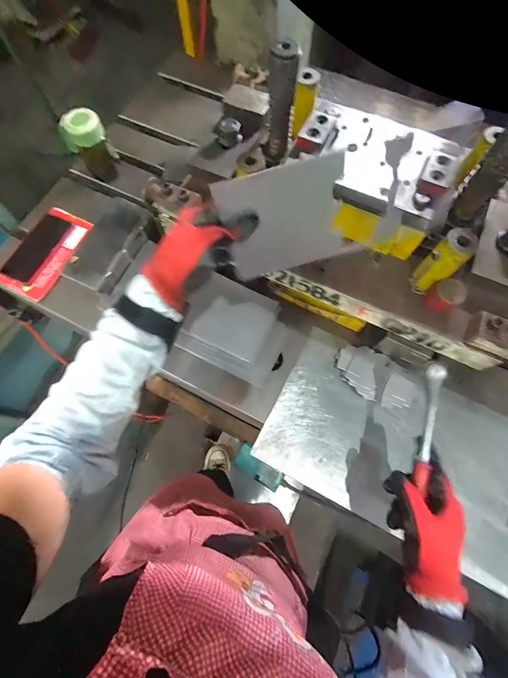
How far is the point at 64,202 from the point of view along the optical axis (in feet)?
2.313

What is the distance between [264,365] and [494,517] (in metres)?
0.433

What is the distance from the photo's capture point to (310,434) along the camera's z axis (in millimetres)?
533

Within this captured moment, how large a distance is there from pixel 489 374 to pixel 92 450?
66.6 cm

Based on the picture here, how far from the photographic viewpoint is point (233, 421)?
1252mm

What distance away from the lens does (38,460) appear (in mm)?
271

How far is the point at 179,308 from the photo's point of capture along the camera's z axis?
0.332 m

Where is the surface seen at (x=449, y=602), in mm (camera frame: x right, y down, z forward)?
(200, 270, 319)

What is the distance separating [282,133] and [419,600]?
0.628 metres

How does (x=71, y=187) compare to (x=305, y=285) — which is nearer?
(x=305, y=285)

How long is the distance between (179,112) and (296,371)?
0.774m

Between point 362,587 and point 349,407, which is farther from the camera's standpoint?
point 362,587

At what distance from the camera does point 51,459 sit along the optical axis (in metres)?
0.273

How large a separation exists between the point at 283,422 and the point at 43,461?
1.166ft

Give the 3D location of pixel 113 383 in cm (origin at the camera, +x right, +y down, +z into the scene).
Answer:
(-14.0, 4.4, 31.1)

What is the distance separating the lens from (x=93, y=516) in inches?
45.11

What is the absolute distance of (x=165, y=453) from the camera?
49.69 inches

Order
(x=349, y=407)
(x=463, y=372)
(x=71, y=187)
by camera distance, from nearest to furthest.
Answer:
1. (x=349, y=407)
2. (x=463, y=372)
3. (x=71, y=187)

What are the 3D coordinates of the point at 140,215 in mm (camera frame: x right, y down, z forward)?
(-190, -207, 519)

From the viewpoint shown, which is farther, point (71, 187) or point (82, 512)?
point (82, 512)

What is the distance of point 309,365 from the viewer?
57.0 centimetres

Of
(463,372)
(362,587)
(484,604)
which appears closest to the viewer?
(463,372)

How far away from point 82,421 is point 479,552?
0.589 meters
